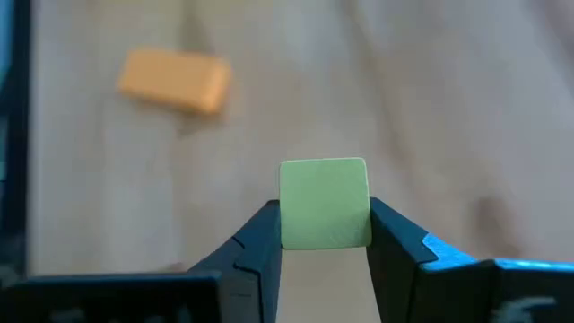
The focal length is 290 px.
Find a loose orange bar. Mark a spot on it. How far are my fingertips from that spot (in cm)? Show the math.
Where the fingertips would meet: pixel (320, 211), depth ≈ 10.9 cm
Loose orange bar: pixel (175, 81), depth ≈ 17.0 cm
Forward = object depth - fingertip depth = 17.0 - 10.9 = 6.1 cm
Right of the fingertips ≈ -7.9 cm
Down from the fingertips ≈ -6.6 cm
Straight-line distance = √(forward² + right² + down²) = √(6.1² + (-7.9)² + (-6.6)²) = 12.0 cm
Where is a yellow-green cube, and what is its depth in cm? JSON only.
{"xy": [324, 204], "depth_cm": 9.8}
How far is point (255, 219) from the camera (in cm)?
8.8
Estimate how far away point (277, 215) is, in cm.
9.3
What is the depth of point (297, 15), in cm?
18.5
